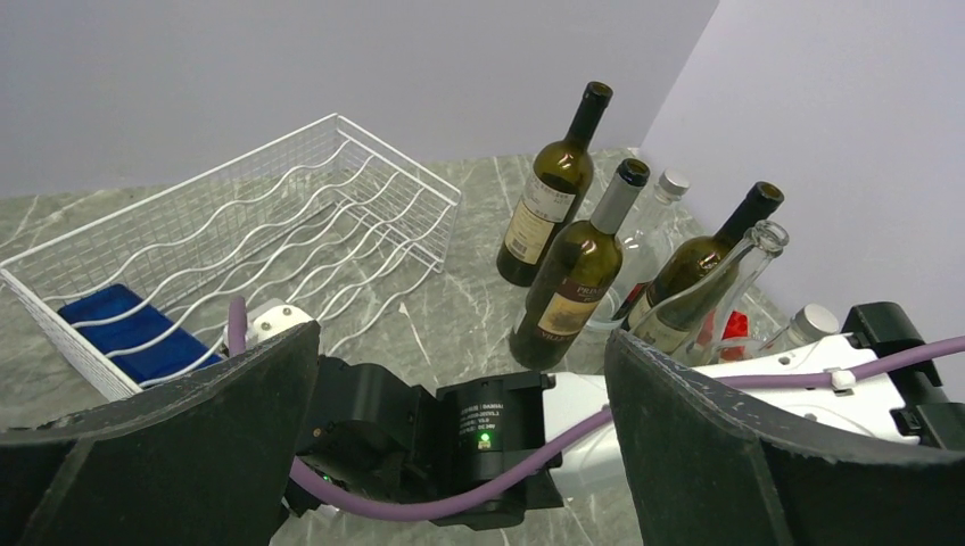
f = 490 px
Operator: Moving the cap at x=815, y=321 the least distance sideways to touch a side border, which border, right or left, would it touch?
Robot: right
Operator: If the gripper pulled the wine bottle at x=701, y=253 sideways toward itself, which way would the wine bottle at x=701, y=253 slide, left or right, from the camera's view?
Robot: left
